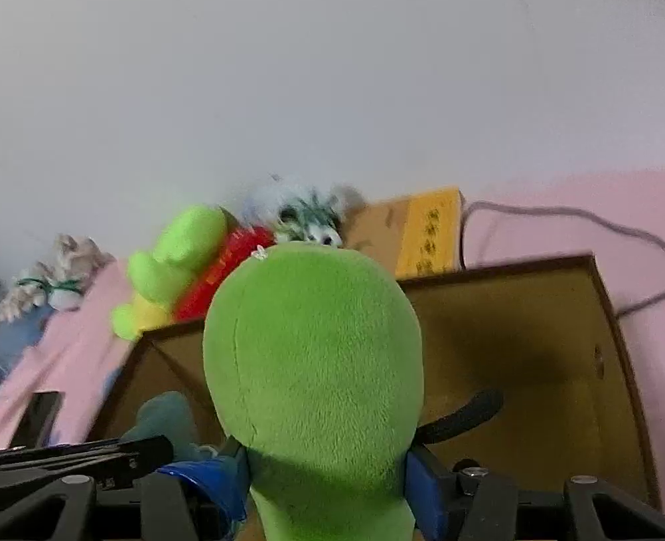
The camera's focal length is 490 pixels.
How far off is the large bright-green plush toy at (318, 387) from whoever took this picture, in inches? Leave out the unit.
4.5

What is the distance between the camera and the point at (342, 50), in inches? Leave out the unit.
18.7

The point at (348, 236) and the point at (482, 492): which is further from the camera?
point at (348, 236)

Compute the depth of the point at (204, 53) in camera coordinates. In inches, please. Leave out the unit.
19.9

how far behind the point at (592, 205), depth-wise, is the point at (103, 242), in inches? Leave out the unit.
11.2

